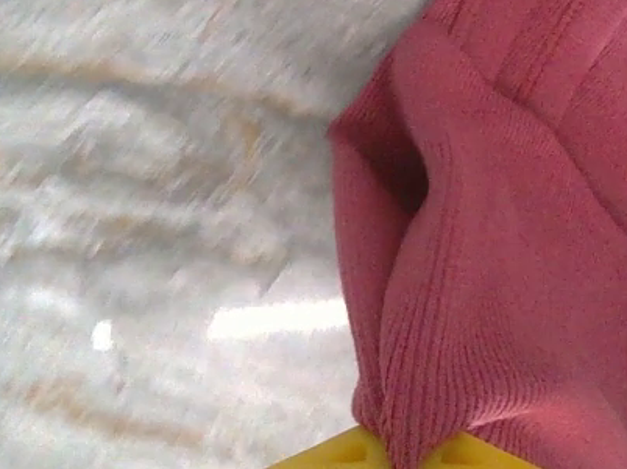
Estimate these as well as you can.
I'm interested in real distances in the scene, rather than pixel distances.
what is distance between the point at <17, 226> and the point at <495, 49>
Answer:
0.160 metres
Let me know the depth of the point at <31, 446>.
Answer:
0.234 metres
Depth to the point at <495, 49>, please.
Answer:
0.192 metres
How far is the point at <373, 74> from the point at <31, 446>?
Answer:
0.180 metres
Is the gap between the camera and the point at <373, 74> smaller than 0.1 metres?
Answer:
No
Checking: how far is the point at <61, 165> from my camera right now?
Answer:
0.194 metres
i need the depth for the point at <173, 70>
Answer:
0.186 metres
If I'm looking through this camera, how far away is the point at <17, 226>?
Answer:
0.201 metres
